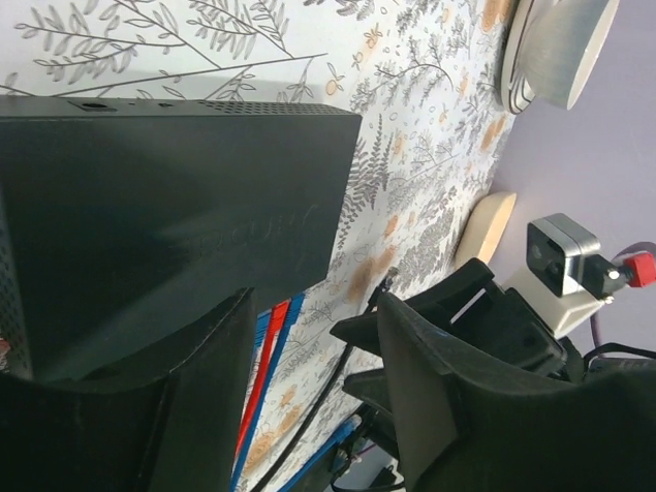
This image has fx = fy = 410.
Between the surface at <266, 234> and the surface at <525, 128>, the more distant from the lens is the surface at <525, 128>.
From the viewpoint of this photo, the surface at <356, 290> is 36 centimeters away.
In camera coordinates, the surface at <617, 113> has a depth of 55 centimeters.
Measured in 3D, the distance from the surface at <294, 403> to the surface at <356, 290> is 11 centimeters.
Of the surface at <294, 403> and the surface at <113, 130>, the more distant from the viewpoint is the surface at <294, 403>.
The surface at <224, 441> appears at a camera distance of 10 centimeters.
